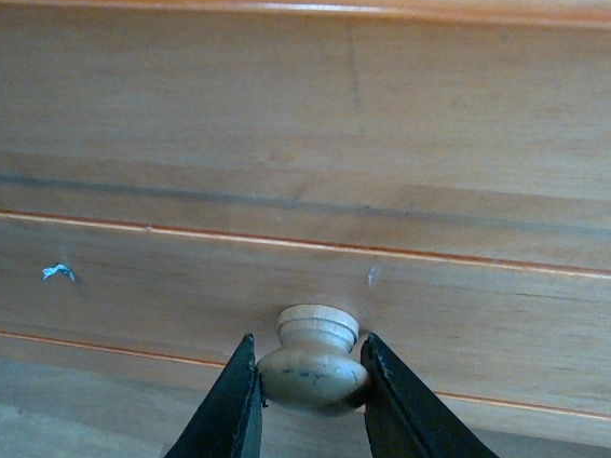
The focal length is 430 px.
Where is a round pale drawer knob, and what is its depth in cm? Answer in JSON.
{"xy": [314, 362], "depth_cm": 8.2}
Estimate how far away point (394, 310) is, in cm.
9.0
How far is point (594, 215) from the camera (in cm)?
6.2
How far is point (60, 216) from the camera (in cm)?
8.3
